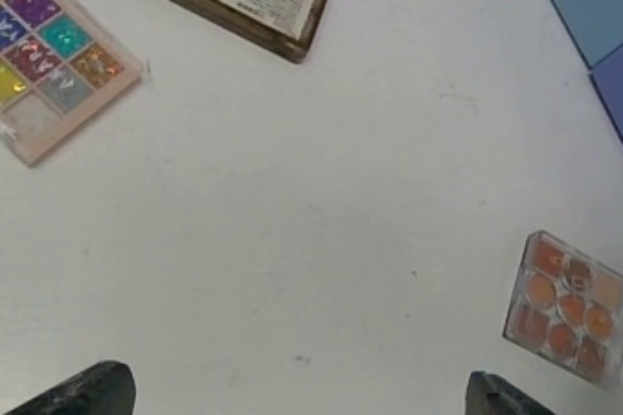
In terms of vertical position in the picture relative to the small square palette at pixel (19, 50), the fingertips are further down.
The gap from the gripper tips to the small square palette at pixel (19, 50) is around 24.6 centimetres.
